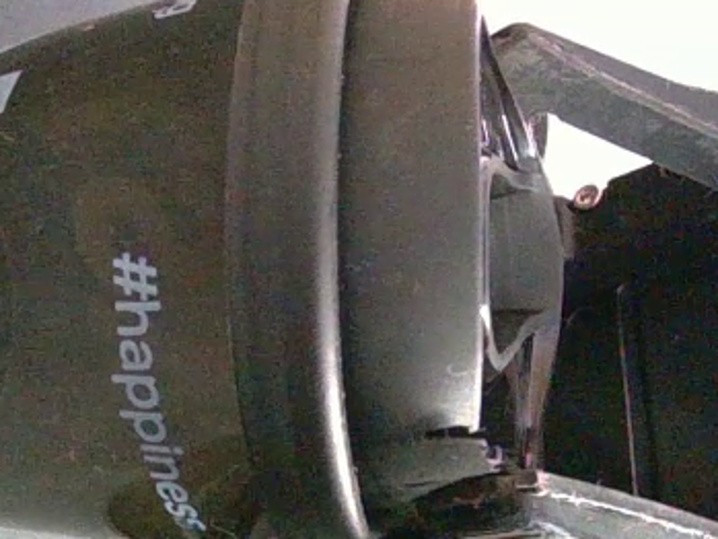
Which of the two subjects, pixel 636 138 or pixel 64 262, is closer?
pixel 64 262

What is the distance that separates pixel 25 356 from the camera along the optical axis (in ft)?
0.269

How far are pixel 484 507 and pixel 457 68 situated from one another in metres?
0.045

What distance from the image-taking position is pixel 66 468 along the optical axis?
0.085 m

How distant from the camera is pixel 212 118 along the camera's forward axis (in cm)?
7.4

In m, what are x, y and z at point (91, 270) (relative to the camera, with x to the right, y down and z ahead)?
(-0.026, 0.000, 0.079)

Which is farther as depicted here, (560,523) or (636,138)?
(636,138)

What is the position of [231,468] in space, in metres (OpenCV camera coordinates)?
(-0.012, 0.019, 0.078)

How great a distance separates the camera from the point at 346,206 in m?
0.075

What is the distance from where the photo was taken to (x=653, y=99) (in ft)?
0.421

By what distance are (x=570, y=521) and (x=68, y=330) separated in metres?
0.056

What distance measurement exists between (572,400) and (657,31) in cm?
58.2

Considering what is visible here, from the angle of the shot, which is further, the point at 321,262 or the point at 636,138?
the point at 636,138

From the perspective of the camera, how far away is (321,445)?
72mm

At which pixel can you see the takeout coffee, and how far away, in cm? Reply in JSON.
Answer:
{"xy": [70, 289], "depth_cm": 7.9}

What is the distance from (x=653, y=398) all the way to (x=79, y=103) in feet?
0.408

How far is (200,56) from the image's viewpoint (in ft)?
0.255

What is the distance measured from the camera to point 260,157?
0.230 ft
